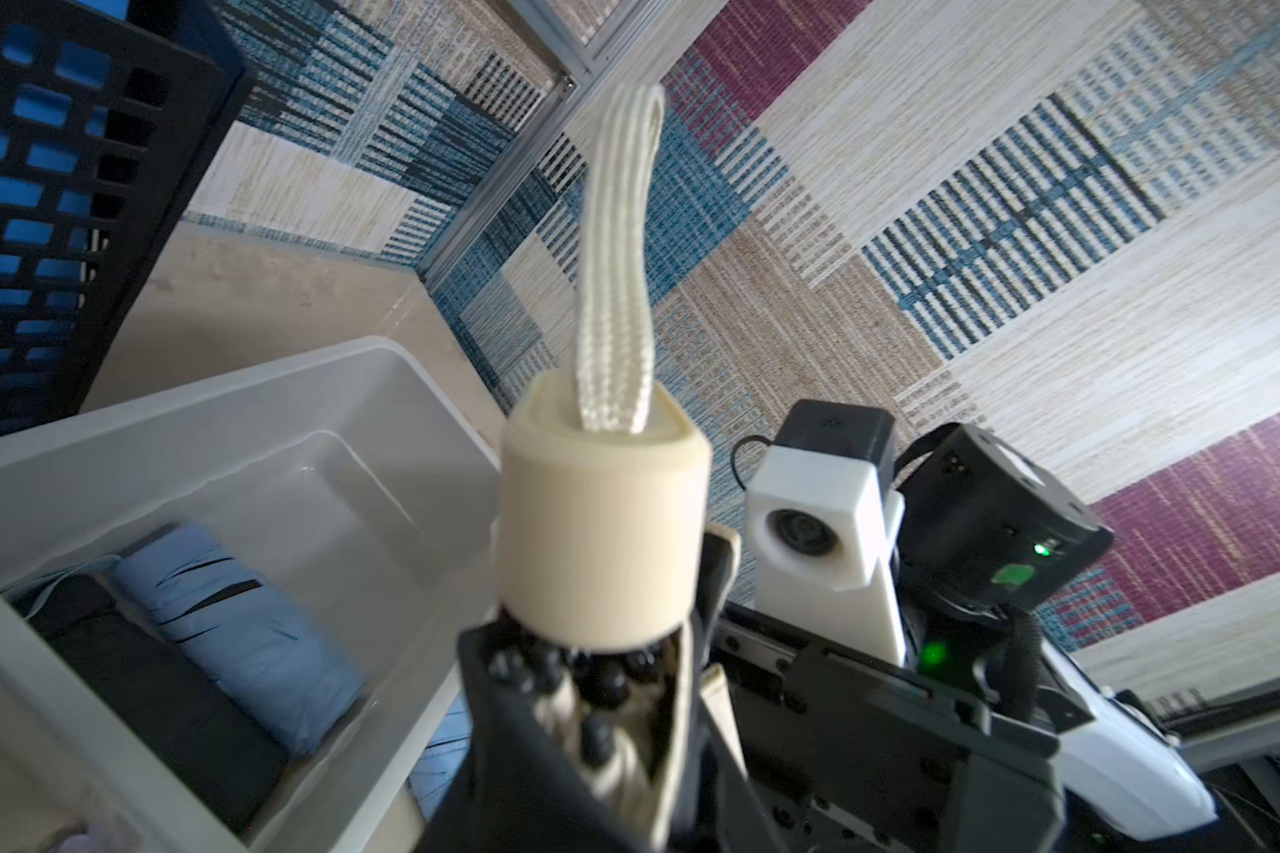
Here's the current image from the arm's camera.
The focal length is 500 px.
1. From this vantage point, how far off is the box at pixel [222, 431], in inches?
12.6
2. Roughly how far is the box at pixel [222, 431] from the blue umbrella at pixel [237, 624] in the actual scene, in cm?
11.5
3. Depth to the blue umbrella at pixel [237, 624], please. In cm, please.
31.3
